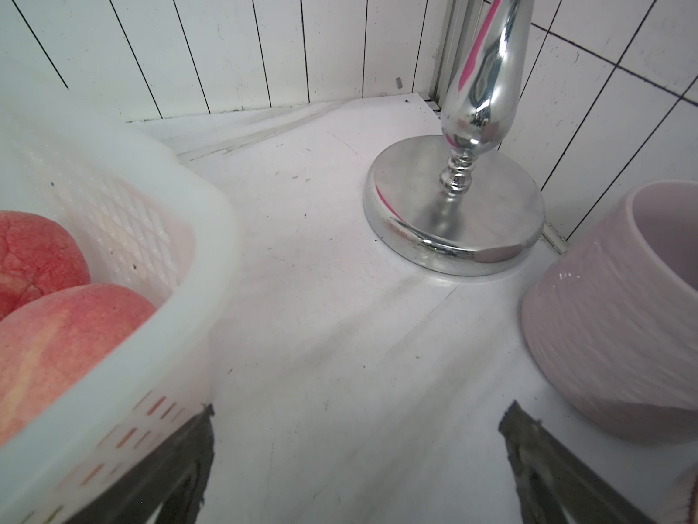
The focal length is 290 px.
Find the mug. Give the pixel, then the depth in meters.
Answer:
(657, 317), 0.110 meters

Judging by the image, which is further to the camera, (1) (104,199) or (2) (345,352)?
(2) (345,352)

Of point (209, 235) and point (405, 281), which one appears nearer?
point (209, 235)

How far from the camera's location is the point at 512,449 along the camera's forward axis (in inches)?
3.53

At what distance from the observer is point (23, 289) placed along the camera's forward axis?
5.53 inches

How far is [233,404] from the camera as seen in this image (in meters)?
0.16

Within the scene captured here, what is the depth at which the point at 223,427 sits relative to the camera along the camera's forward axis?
0.15 m

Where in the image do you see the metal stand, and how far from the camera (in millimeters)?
(453, 223), 222 millimeters

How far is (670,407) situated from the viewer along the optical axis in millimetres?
120

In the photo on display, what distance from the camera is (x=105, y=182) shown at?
0.428 feet

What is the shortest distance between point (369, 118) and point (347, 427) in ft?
1.08

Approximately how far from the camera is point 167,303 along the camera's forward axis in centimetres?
8.8

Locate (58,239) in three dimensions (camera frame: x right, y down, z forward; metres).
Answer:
(-0.154, -0.011, 0.159)

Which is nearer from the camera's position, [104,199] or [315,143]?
[104,199]

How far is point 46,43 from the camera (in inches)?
11.52

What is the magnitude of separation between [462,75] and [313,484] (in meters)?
0.24

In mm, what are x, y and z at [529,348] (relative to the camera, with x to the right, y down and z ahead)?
(113, 50, 180)

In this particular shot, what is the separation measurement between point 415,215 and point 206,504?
0.20 metres

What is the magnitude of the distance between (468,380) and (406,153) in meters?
0.20
